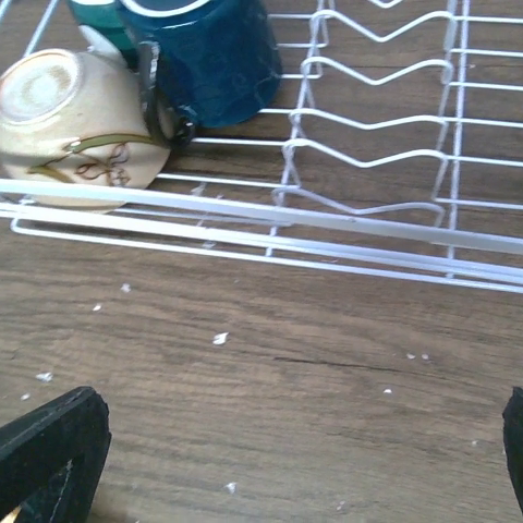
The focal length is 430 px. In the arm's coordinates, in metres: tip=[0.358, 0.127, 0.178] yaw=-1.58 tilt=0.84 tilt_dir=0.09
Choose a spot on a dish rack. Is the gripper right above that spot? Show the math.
Dish rack: pixel (442, 142)
Spot straight below the gripper: (334, 429)
Gap right in the image ≈ 0.082 m
Gap up in the image ≈ 0.190 m
Image right, in the arm's axes = (cos(yaw), sin(yaw)) = (cos(-1.58), sin(-1.58)) = (-0.009, -1.000)
Image up, in the arm's axes = (-sin(yaw), cos(yaw)) = (1.000, -0.009)
Move = gap right · image right + gap up · image up = 0.082 · (-0.009, -1.000) + 0.190 · (1.000, -0.009) = (0.189, -0.084) m
Target = tip + move = (0.358, 0.127) + (0.189, -0.084) = (0.547, 0.043) m
Length of the move = √(0.189² + (-0.084)²) = 0.207 m
Lined up (within 0.02 m)? 0.207 ≥ 0.02, so no
